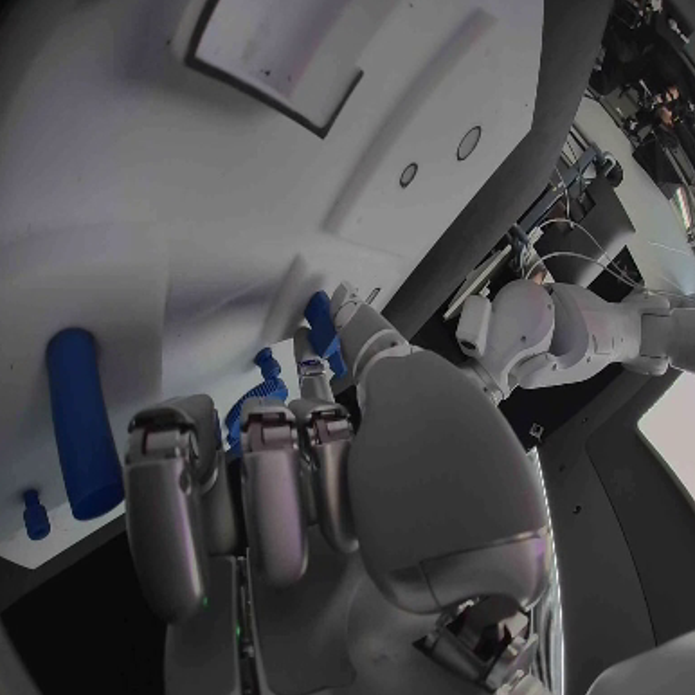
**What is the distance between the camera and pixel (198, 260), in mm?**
Close to 78 mm.

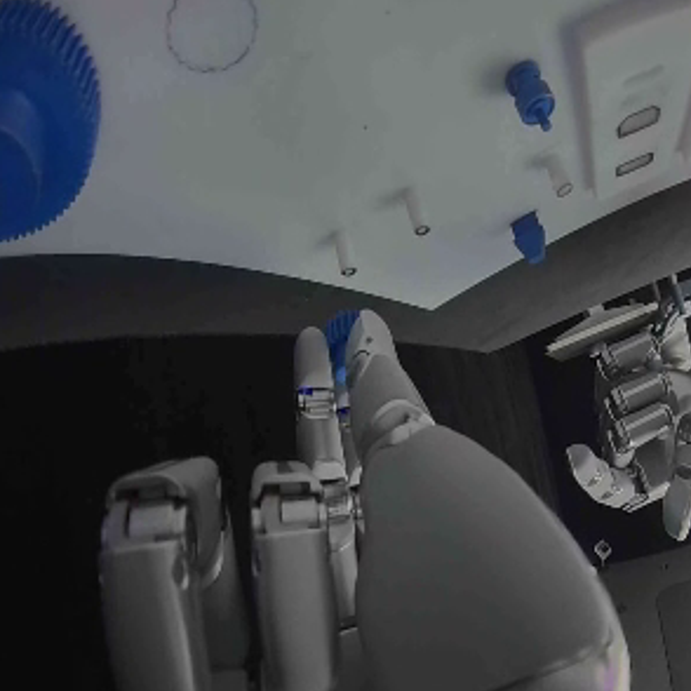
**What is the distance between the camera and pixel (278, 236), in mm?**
Close to 152 mm.

